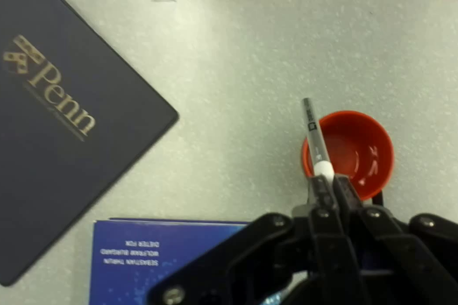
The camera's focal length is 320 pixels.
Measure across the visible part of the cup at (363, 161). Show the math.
Physical span ≈ 8.7 cm
Endpoints: (348, 110), (374, 196)
Apparent span = √((374 - 348)² + (196 - 110)²) = 90 px
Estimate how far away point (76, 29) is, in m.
0.390
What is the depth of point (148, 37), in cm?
40.3
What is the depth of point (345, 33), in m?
0.404
